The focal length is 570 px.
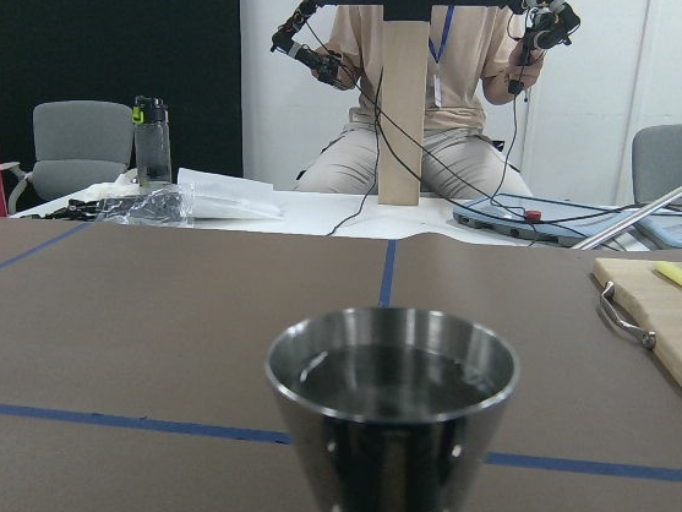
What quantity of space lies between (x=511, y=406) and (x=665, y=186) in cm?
185.6

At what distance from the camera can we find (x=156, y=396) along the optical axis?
14.75 inches

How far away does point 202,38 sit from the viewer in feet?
7.821

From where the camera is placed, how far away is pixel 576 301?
532mm

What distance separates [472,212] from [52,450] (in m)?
0.940

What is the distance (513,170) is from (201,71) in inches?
59.67

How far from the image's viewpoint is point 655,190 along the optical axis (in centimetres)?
191.4

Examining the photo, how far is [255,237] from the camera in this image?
0.706m

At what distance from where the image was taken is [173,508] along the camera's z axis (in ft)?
0.925

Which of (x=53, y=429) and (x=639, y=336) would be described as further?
(x=639, y=336)

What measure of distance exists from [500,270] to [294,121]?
208.8cm

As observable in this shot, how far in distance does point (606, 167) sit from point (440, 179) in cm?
130.5

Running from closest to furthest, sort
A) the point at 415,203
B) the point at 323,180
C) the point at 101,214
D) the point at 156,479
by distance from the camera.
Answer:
the point at 156,479
the point at 101,214
the point at 415,203
the point at 323,180

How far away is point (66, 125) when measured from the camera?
2368 millimetres

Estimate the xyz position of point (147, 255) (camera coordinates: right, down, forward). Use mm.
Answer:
(-215, -1, 634)

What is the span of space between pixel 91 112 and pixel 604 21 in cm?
214.9

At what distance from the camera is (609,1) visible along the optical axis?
229.4 centimetres

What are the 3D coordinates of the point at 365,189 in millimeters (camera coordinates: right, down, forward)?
(67, -182, 1551)

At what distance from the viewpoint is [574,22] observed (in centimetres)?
117.5

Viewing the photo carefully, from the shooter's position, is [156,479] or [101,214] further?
[101,214]

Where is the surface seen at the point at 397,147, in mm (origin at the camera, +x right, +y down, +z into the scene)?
(125, -240, 1258)

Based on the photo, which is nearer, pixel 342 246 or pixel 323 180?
pixel 342 246

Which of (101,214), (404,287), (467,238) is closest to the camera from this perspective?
(404,287)
